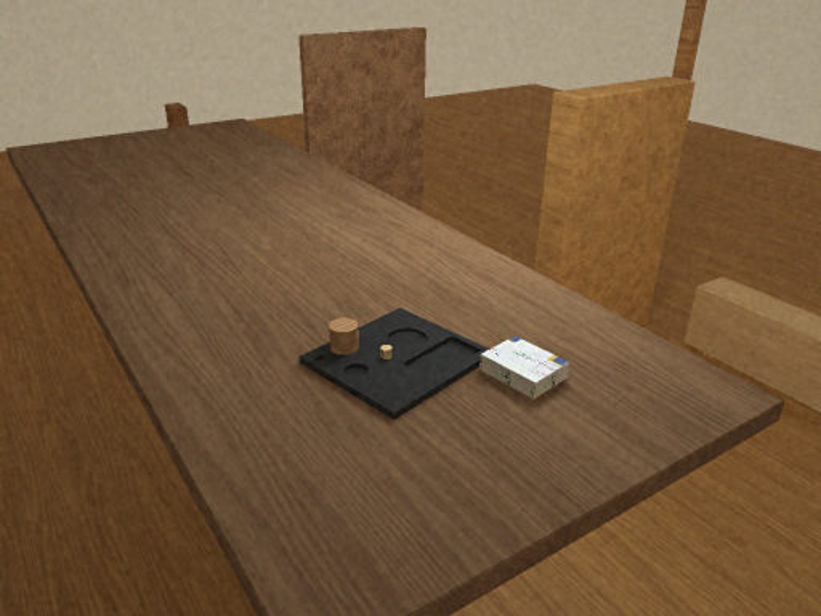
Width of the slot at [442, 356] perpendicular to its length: 5.0 cm
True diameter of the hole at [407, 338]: 5.2 cm
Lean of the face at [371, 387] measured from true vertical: 89 degrees
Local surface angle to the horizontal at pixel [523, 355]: 0 degrees
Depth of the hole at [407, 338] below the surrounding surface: 0.5 cm
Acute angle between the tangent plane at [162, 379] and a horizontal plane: 0 degrees
